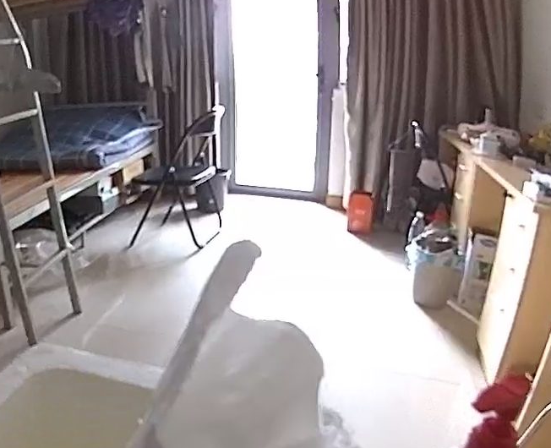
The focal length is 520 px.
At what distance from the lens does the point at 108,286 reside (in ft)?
7.72

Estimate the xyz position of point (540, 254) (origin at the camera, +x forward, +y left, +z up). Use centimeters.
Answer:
(155.3, -87.4, -3.5)

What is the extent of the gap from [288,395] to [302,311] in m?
2.18

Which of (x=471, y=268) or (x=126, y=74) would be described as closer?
(x=471, y=268)

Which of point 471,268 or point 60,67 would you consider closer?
point 471,268

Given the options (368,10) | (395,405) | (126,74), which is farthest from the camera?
(126,74)

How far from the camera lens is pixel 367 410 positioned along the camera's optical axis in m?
1.66

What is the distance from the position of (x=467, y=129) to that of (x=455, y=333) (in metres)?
1.20

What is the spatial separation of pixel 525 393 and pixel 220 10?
12.216ft

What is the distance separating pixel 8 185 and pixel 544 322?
240.8 centimetres

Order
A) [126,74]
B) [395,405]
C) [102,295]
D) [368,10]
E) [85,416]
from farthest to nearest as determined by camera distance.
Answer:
[126,74]
[368,10]
[102,295]
[395,405]
[85,416]

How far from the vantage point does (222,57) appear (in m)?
3.63

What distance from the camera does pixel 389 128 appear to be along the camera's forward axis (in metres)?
3.46

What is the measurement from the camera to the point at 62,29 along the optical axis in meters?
3.59

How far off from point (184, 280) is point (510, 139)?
1897 mm

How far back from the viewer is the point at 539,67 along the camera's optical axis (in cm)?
287.2

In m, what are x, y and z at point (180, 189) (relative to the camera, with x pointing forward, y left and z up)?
(3.092, 0.558, 0.212)

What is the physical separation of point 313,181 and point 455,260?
5.473 ft

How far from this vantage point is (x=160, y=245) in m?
2.87

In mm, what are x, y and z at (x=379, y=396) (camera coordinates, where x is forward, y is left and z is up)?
(1737, -380, -579)

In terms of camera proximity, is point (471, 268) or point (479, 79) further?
point (479, 79)

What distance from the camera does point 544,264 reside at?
5.113 feet

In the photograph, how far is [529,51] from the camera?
119.06 inches
